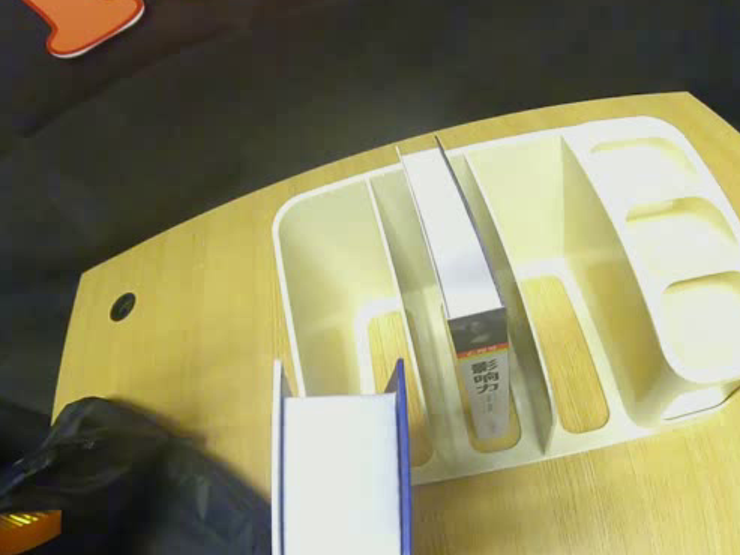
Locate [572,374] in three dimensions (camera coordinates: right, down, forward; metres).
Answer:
(0.197, 0.096, 0.432)

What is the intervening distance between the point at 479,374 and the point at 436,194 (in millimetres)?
126

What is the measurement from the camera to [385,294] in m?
0.529

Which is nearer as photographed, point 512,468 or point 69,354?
point 512,468

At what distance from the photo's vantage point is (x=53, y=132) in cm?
50.8

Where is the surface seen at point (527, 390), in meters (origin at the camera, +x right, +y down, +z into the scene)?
(0.151, 0.115, 0.432)

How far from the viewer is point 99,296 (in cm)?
73.9

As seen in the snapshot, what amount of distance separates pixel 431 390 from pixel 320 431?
35.1cm

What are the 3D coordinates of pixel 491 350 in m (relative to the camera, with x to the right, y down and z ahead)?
(0.067, 0.043, 0.257)

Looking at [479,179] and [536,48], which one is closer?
[479,179]

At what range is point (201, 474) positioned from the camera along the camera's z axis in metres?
0.429

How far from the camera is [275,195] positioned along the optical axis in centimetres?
71.2

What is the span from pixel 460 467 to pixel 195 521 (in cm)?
27.2

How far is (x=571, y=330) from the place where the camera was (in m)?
0.457

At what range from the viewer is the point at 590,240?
385mm

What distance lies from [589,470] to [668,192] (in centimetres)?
27.5

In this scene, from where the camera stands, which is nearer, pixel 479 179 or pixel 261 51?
pixel 479 179

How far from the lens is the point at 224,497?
415 mm

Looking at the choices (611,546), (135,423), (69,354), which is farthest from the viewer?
(69,354)

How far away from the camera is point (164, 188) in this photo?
671 mm

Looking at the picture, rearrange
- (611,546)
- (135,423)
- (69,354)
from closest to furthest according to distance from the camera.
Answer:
(611,546) → (135,423) → (69,354)

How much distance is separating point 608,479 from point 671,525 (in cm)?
8.0

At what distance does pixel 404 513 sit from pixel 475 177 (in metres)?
0.328
